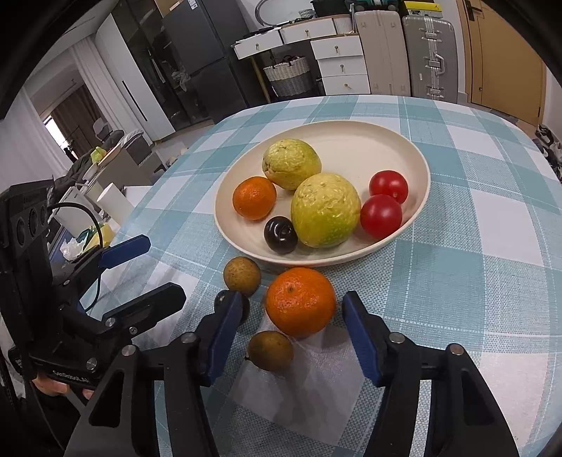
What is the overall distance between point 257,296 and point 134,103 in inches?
137.24

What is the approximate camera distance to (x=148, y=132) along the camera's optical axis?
2447mm

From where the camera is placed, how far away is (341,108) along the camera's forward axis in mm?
313

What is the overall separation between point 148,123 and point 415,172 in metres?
3.498

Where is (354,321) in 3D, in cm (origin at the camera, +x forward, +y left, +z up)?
(9.2, -3.0, -3.6)

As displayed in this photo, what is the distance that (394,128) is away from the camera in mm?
237

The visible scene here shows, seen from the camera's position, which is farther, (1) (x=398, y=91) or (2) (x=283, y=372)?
(1) (x=398, y=91)

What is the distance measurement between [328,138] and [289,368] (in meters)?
0.238

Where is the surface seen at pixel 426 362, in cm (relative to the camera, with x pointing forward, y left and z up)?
(6.1, -5.2, -4.6)

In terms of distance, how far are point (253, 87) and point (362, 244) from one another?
2055 millimetres

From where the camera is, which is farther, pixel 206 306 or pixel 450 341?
pixel 206 306

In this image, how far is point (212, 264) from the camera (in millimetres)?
185

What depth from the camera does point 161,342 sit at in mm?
151

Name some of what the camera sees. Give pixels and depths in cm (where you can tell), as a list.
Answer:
- loose orange (300,300): 10.8 cm
- dark plum (220,300)
- cream plate (403,148): 17.2 cm

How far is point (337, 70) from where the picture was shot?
1150mm

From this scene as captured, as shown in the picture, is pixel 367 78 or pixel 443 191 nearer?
pixel 443 191

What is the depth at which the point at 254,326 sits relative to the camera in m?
0.140

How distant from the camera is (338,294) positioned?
0.448 feet
